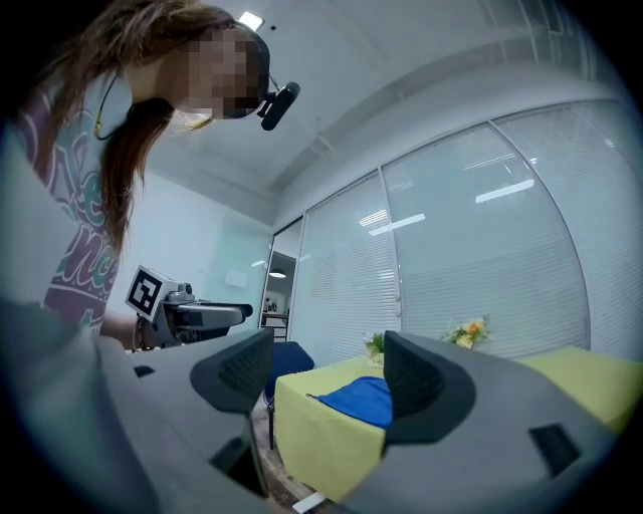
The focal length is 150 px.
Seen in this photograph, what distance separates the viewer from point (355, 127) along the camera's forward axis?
179.9 cm

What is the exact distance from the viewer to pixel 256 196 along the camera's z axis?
8.382ft

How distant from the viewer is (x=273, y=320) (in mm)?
2495

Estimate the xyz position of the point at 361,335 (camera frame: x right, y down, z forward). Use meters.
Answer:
(0.253, 0.545, 0.944)

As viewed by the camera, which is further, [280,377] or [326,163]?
[326,163]

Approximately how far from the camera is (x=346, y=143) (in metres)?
1.848

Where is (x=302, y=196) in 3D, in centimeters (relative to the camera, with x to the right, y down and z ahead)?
(-32.0, -90.5, 218.4)

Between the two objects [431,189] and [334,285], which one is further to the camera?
[334,285]

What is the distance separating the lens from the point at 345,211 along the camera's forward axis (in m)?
1.457

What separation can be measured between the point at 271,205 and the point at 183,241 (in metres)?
1.649

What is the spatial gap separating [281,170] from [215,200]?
4.103ft

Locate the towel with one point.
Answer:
(361, 401)

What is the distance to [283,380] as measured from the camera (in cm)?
45.0

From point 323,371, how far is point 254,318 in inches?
71.97

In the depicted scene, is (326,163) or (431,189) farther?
(326,163)

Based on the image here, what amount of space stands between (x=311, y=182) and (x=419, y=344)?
2.392 meters

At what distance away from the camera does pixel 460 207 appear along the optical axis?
0.704 metres

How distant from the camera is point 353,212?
4.512 feet
